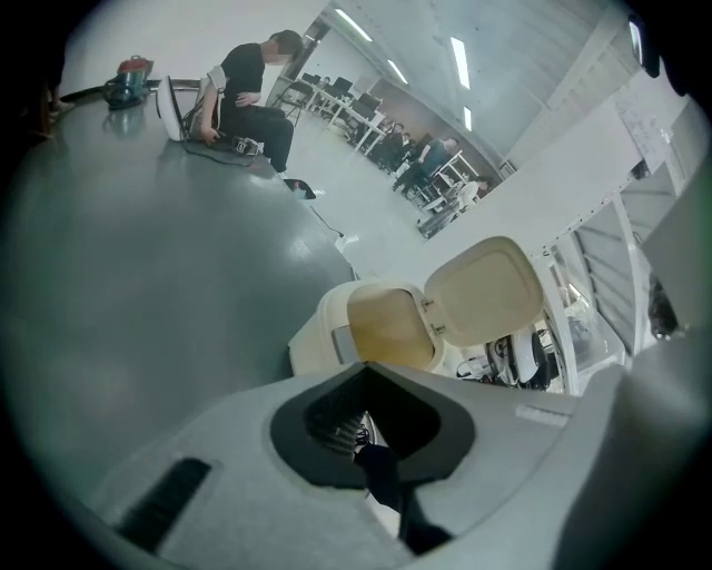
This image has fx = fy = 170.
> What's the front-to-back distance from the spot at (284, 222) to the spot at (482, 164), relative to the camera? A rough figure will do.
About 233 centimeters.
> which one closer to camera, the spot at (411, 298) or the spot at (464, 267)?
The spot at (464, 267).
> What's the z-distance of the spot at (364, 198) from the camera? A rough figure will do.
About 233 centimeters.
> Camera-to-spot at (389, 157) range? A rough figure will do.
About 387 centimeters.
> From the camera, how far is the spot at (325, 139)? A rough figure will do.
About 284 centimeters.
